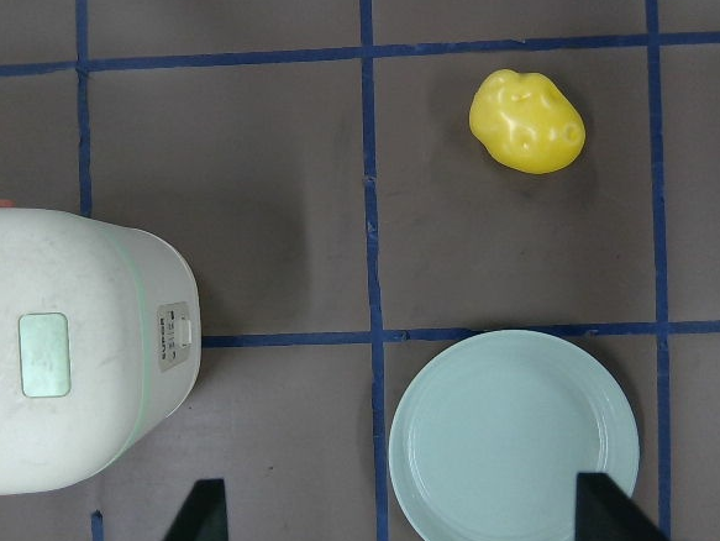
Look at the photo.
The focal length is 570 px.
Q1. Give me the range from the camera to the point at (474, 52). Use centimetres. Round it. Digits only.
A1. 48

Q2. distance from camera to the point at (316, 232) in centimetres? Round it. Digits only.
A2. 49

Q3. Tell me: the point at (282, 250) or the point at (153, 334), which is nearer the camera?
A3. point at (153, 334)

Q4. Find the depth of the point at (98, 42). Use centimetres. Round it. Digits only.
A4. 49

